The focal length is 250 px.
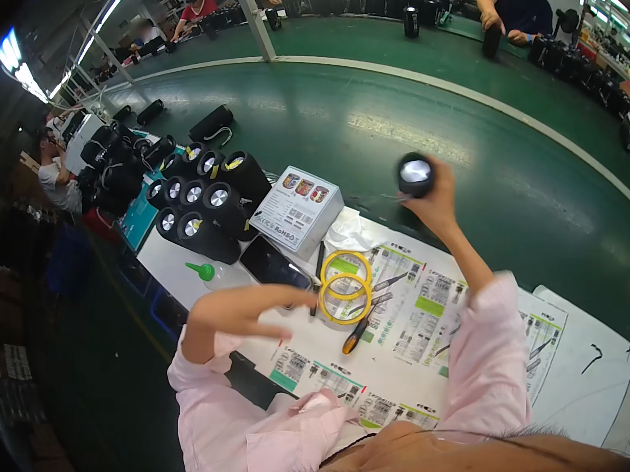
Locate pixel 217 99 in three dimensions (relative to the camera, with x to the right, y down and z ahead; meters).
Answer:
(-0.398, -0.547, 0.846)

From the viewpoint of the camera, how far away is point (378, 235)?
472 mm

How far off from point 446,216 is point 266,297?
11.27 inches

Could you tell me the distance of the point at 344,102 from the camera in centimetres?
65.8

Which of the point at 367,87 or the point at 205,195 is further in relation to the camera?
the point at 367,87

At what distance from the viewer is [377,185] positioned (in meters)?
0.524

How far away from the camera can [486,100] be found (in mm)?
564

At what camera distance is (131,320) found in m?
1.278

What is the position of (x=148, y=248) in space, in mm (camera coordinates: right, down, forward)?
(-491, 32, 617)

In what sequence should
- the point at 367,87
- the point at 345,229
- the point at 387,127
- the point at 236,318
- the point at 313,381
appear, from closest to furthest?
the point at 236,318
the point at 313,381
the point at 345,229
the point at 387,127
the point at 367,87

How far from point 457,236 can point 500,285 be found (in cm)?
10.2

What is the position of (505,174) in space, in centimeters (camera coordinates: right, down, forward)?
(44.7, -15.3, 45.5)

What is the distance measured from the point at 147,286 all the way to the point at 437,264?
1331 millimetres

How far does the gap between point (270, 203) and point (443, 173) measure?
31.5 centimetres

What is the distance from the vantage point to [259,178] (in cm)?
47.7

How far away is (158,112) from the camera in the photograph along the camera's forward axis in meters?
0.968

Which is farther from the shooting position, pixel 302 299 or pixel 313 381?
pixel 313 381

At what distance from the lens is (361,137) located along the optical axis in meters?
0.587

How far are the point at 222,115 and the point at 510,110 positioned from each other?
3.029 ft

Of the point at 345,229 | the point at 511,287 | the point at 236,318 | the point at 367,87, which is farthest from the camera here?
the point at 367,87

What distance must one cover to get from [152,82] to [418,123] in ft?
6.079

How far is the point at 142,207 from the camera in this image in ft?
2.329

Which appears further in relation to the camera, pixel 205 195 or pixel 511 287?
pixel 205 195
